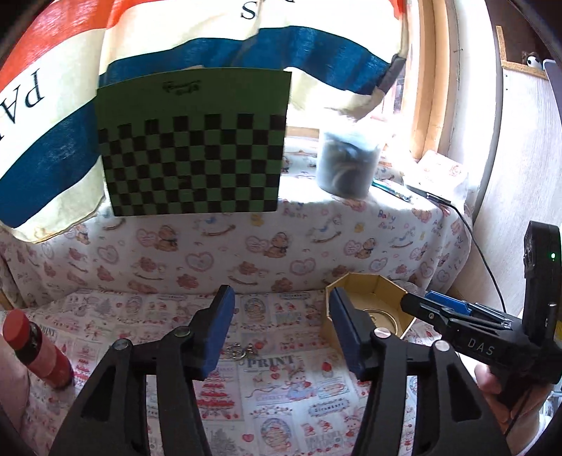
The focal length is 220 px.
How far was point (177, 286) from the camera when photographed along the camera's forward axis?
0.266m

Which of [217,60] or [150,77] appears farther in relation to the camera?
[217,60]

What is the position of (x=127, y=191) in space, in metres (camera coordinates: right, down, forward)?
(-0.144, -0.036, 0.166)

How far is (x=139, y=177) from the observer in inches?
6.39

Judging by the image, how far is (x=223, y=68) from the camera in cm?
12.9

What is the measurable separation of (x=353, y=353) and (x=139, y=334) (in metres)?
0.254

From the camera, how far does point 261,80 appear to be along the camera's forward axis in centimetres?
14.0

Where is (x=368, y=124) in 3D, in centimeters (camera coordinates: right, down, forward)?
(9.6, -11.5, 20.5)

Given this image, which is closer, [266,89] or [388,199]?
[266,89]

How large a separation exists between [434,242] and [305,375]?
30.3 centimetres

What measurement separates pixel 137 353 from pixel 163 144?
0.156 m

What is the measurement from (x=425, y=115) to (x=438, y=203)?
22.4 cm

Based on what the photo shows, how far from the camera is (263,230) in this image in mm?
244

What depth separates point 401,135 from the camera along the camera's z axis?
1.319 feet

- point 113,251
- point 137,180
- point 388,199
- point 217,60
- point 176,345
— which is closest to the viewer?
point 176,345

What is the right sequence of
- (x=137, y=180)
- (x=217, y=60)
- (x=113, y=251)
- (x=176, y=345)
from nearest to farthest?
1. (x=176, y=345)
2. (x=137, y=180)
3. (x=217, y=60)
4. (x=113, y=251)

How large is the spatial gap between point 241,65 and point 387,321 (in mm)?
367

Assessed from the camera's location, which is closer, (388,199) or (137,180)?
(137,180)

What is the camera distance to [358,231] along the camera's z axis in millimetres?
272

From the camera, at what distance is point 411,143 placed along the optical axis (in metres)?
0.390

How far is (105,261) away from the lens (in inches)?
8.71

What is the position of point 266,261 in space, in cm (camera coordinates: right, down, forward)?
(-1.8, 4.2, 26.9)

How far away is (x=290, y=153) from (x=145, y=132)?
0.715 feet
